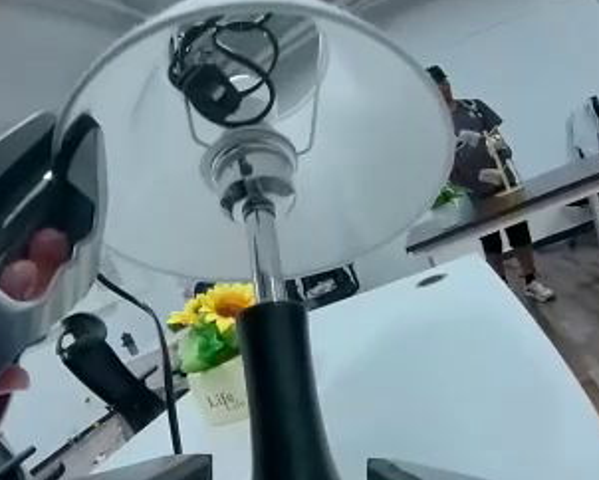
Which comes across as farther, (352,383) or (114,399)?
(114,399)

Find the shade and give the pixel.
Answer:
(242, 116)

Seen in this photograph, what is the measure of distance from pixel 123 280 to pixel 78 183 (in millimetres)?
5142

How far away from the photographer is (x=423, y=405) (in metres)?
0.23

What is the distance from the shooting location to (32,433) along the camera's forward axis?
2346 millimetres

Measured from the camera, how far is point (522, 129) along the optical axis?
8.361ft

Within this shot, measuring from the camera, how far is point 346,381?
0.34m

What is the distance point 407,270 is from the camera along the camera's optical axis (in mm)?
3076

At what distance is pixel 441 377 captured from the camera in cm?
25.7

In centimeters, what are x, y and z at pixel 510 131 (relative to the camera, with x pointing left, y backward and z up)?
(-198.6, -259.8, 111.0)

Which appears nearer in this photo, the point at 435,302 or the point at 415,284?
the point at 435,302

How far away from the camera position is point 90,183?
0.394ft

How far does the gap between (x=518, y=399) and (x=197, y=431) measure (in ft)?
1.30

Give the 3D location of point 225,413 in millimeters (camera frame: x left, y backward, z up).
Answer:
(97, -336, -221)

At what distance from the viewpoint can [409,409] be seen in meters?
0.23

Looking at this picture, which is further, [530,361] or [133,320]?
[133,320]

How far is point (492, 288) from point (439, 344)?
15.6cm

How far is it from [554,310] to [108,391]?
95.23 inches
